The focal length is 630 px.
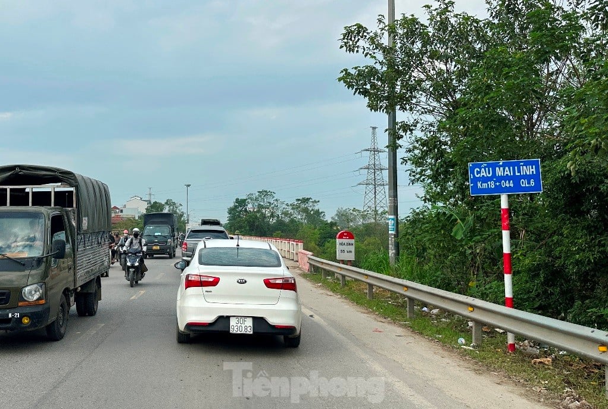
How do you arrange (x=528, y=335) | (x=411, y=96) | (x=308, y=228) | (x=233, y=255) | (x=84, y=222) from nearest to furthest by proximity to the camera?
(x=528, y=335), (x=233, y=255), (x=84, y=222), (x=411, y=96), (x=308, y=228)

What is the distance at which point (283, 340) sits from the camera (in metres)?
9.54

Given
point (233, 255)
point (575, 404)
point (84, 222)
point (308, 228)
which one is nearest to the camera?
point (575, 404)

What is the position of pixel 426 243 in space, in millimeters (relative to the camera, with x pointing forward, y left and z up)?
(15077, -2927, -924)

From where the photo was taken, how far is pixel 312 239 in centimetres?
4800

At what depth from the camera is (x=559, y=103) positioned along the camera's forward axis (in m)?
12.2

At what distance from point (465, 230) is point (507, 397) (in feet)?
24.2

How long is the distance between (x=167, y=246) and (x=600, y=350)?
3002 cm

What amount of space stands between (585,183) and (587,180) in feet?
0.22

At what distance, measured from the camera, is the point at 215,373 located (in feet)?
24.2

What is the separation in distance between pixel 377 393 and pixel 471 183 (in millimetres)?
3766

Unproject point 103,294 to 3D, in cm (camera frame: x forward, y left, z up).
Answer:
(1596, 505, -229)

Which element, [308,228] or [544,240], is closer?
[544,240]

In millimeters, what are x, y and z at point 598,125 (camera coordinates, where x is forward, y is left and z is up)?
(7721, -3602, 960)

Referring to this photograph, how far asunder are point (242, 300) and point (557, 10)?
358 inches

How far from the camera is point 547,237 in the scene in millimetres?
11537

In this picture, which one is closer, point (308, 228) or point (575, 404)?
point (575, 404)

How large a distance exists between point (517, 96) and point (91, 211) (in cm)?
807

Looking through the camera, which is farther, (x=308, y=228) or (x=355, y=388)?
(x=308, y=228)

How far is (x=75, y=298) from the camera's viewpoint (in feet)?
38.2

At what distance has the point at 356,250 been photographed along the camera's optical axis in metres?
30.9

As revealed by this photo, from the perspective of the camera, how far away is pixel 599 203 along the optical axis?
9.26m

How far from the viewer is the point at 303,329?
35.4 ft
